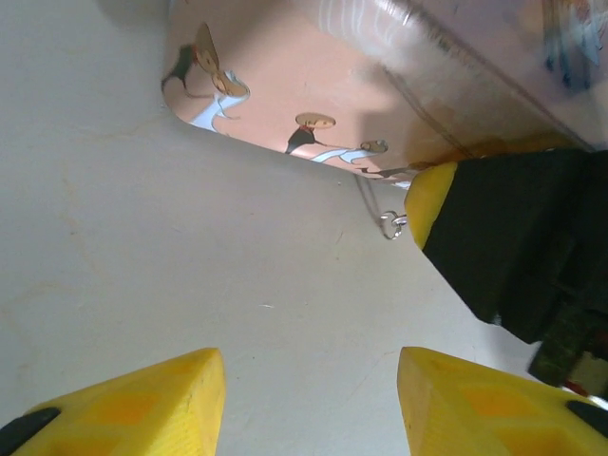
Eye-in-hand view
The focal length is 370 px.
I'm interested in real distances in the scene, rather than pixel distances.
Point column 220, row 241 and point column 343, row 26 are 9 centimetres apart.
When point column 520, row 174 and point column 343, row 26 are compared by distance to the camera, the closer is point column 343, row 26.
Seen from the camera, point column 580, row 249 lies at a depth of 11 centimetres.
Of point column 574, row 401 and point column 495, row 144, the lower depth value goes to point column 574, row 401.
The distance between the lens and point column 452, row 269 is 13 centimetres.
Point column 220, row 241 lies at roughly 15 centimetres from the camera.
